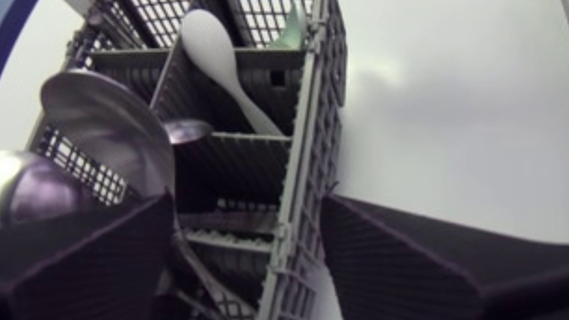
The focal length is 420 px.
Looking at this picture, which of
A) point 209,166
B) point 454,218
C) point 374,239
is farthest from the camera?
point 454,218

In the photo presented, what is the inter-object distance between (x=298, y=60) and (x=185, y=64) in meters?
0.061

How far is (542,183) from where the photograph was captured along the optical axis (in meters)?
0.258

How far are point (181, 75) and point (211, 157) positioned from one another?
4.6 cm

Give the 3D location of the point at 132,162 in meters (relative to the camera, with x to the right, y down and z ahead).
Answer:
(-0.057, 0.002, 0.153)

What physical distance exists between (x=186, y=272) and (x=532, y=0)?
35.9 centimetres

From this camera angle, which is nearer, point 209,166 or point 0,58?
point 0,58

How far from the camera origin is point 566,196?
249 millimetres

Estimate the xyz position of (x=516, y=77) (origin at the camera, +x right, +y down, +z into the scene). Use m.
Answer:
(0.185, -0.058, 0.294)

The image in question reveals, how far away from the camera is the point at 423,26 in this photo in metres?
0.329

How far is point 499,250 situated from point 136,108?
11.8 cm

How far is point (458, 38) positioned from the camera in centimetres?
31.8

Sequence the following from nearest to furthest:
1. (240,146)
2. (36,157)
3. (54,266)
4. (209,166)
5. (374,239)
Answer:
(54,266)
(374,239)
(36,157)
(240,146)
(209,166)

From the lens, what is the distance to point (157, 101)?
0.196m

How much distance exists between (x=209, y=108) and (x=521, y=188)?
216mm

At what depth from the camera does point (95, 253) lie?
62 mm

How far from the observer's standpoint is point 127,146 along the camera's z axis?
0.148 m

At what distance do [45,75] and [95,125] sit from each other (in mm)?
326

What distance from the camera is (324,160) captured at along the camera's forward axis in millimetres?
223

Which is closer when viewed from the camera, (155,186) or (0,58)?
(0,58)

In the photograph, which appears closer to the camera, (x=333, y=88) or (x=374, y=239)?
(x=374, y=239)

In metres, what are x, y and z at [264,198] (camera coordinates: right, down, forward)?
(-0.012, 0.023, 0.257)

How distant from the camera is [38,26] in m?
0.435
